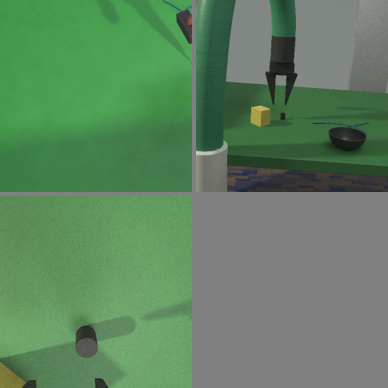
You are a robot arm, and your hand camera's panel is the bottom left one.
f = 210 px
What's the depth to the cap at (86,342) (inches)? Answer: 5.7in
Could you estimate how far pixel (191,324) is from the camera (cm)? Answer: 16.9cm
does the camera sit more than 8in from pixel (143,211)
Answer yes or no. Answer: No
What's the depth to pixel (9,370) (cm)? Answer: 16.7cm
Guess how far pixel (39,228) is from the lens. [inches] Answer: 5.5in
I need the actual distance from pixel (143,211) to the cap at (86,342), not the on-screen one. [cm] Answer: 9.6cm
